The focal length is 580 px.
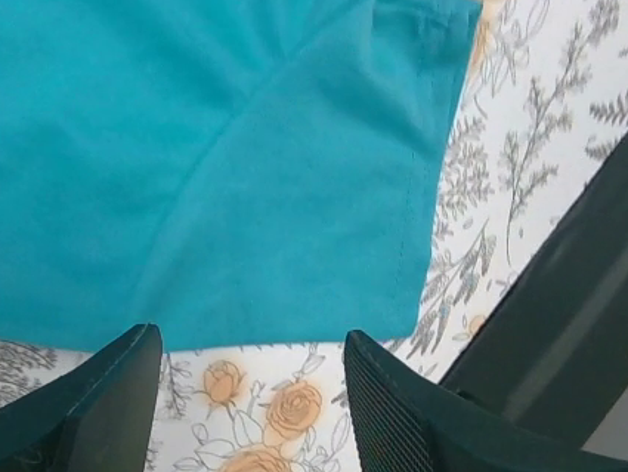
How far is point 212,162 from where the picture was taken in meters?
0.216

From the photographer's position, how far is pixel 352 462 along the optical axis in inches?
11.22

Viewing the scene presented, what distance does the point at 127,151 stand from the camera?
0.204 meters

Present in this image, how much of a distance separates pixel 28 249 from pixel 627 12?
0.288 meters

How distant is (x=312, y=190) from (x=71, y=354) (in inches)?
4.53

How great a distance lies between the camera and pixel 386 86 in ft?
0.779

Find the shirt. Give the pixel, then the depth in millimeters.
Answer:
(132, 117), 202 millimeters

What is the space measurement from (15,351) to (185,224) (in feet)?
0.260

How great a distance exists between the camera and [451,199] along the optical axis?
0.274m

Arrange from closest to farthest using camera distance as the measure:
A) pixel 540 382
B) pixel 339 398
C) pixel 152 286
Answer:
1. pixel 152 286
2. pixel 339 398
3. pixel 540 382

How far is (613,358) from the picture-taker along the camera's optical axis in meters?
0.350

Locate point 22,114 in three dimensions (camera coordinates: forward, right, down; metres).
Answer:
(0.185, -0.096, -0.040)

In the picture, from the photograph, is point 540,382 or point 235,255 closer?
point 235,255

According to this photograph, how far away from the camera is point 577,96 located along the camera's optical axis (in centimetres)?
29.3

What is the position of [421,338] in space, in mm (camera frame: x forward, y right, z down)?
(285, 52, 50)

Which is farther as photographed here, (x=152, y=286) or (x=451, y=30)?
(x=451, y=30)

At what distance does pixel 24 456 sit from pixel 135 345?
0.058 metres

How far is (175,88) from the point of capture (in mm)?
206
